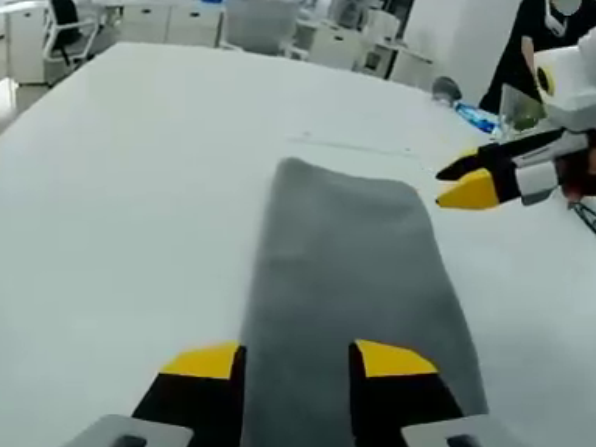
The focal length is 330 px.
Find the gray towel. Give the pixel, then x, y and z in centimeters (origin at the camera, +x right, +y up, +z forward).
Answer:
[346, 284], at (4.0, -5.1, 27.2)

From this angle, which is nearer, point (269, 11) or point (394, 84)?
point (394, 84)

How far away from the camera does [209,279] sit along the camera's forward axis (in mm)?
263

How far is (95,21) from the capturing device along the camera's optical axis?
5.735 ft

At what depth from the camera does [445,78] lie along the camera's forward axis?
42.65 inches

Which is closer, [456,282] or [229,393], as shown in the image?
[229,393]

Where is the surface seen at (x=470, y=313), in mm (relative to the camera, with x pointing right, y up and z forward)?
(172, -94, 293)

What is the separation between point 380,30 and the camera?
9.991 feet

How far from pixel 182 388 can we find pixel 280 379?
0.12 m

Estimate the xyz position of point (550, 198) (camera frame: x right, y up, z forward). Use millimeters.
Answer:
(601, 47, 622)

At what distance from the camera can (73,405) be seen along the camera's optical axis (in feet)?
0.49

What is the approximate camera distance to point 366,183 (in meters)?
0.39

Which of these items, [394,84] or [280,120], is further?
[394,84]

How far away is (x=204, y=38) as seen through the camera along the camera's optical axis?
228.3 centimetres

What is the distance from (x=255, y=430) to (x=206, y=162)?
0.32 metres

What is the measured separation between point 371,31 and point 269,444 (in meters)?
3.69

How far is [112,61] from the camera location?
2.162ft

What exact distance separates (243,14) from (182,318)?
8.341ft
